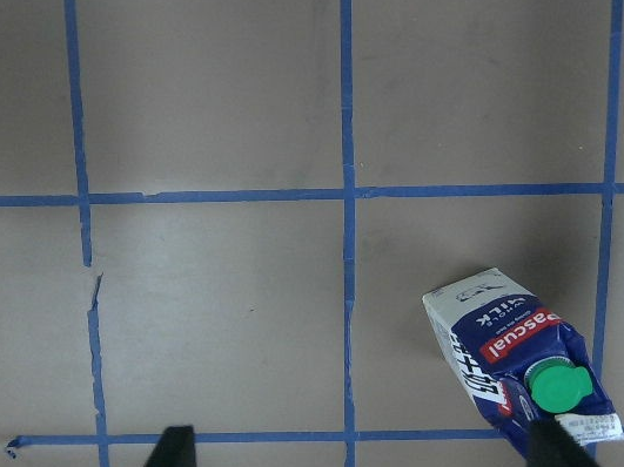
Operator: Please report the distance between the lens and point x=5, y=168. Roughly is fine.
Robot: about 50 centimeters
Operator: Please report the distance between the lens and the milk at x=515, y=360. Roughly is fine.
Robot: about 33 centimeters
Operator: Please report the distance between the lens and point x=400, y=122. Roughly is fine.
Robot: about 48 centimeters
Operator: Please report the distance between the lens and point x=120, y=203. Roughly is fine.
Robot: about 50 centimeters
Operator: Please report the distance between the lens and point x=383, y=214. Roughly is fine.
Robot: about 50 centimeters
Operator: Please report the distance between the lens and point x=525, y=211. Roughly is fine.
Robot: about 49 centimeters
